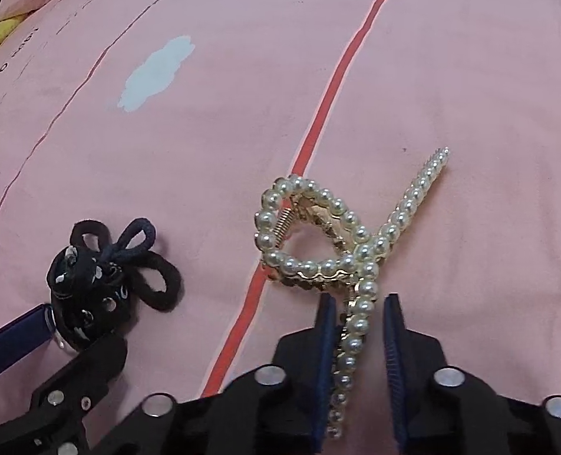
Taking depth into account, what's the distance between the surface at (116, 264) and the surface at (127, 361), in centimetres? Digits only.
4.1
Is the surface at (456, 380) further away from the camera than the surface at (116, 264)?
No
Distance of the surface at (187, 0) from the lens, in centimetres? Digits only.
29.3
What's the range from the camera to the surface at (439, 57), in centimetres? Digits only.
16.3
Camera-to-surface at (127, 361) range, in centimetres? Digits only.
13.8
